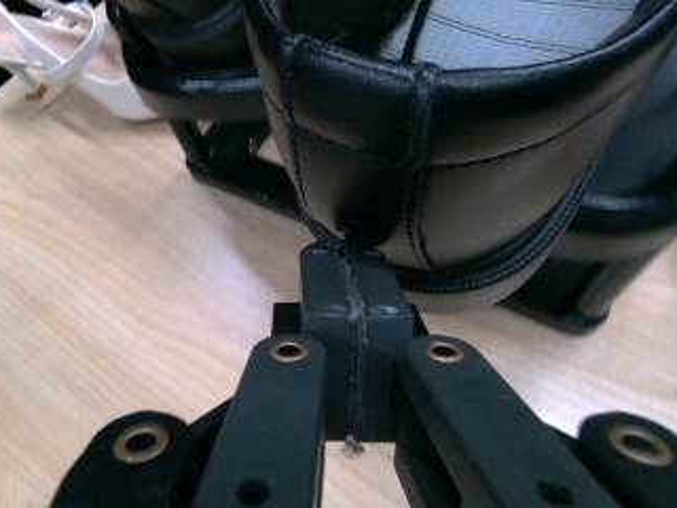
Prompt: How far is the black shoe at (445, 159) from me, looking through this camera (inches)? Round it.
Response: 3 inches

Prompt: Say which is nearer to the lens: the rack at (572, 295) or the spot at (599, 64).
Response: The spot at (599, 64)

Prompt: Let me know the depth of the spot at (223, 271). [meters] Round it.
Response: 0.28 meters

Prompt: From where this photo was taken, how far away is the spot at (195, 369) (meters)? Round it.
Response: 0.25 meters

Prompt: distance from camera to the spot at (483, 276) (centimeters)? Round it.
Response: 11 centimeters

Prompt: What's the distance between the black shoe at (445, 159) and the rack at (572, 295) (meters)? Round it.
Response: 0.18 meters

